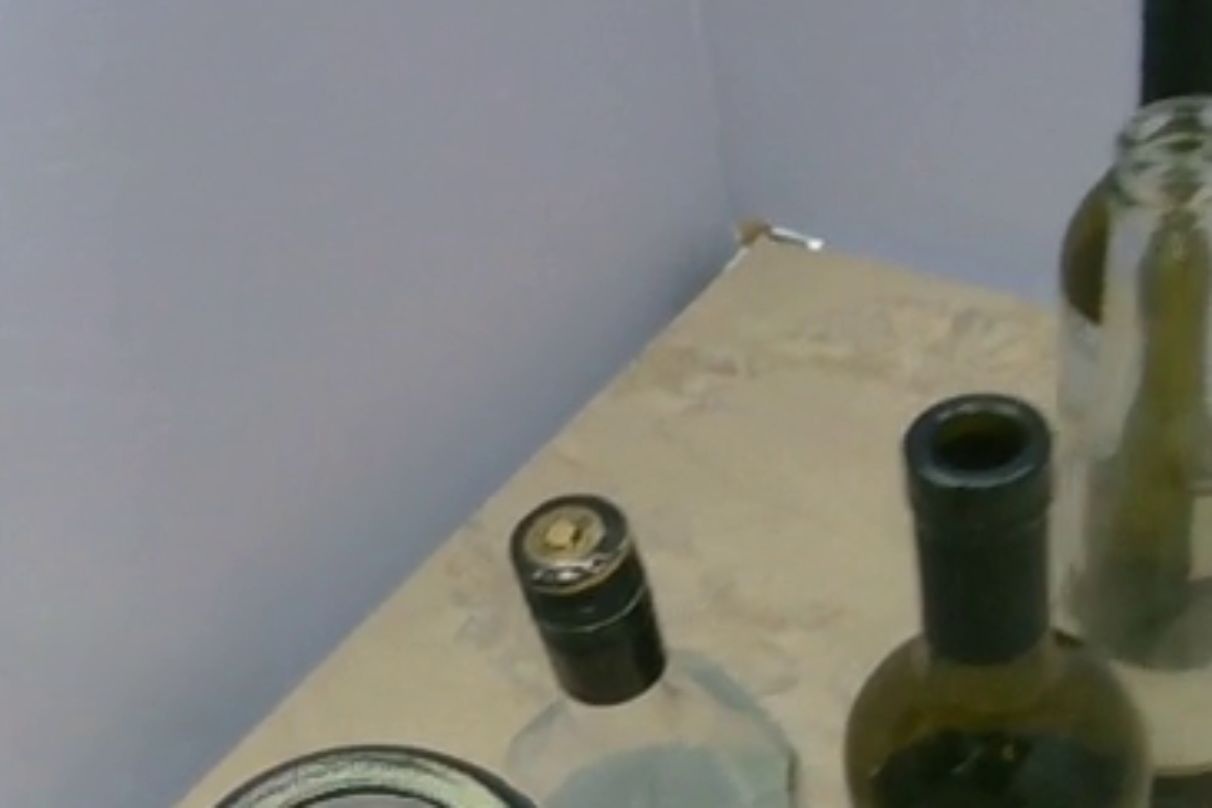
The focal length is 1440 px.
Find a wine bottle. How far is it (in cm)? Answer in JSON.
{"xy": [998, 743], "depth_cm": 33.9}
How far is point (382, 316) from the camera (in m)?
0.726
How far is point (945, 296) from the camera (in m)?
0.765
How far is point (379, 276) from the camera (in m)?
0.714
